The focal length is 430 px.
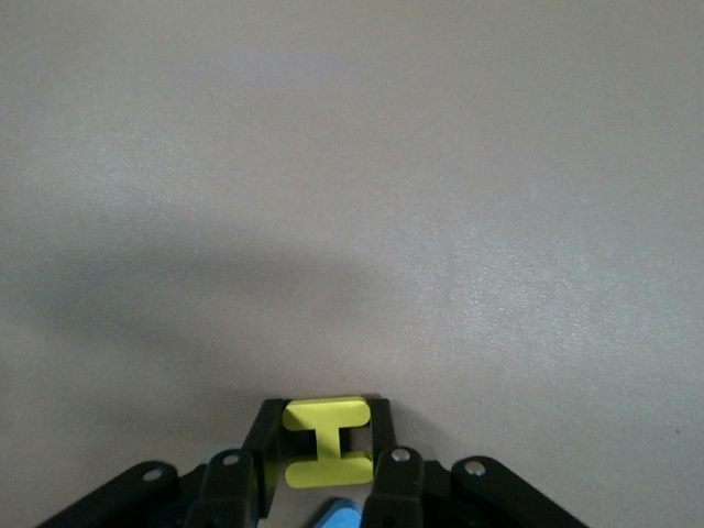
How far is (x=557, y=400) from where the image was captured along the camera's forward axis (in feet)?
0.531

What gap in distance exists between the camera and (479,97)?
0.550ft

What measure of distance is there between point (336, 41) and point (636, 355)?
17.0cm

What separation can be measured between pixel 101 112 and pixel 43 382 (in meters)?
0.105

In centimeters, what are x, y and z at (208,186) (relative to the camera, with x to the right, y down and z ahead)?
(-5.6, -3.1, 16.4)

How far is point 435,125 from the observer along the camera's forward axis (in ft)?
0.547

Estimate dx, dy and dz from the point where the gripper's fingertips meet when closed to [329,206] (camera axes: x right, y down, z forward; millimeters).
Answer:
(1, -83, 0)

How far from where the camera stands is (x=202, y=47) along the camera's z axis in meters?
0.166

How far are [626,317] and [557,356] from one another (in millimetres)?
32

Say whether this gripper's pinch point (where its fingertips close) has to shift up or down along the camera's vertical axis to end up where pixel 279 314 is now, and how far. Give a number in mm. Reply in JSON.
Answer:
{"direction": "up", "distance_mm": 41}

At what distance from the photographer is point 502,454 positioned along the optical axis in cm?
16.1

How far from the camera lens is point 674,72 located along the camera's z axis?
170mm

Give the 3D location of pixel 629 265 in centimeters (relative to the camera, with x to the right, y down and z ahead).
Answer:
(10.8, 0.0, 16.5)

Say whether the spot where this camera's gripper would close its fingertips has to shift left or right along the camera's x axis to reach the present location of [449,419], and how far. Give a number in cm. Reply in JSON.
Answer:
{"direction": "right", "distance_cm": 4.7}

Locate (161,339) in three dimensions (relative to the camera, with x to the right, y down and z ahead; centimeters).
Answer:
(-7.3, 2.8, 16.0)

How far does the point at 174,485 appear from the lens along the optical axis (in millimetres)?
108

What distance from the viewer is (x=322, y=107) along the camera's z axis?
16.6 centimetres

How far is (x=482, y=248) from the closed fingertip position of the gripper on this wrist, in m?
0.090

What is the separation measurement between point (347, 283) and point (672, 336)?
12.9 centimetres

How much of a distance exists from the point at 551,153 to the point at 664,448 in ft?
0.400

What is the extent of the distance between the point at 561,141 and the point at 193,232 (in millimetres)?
148

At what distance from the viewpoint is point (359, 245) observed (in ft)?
0.537
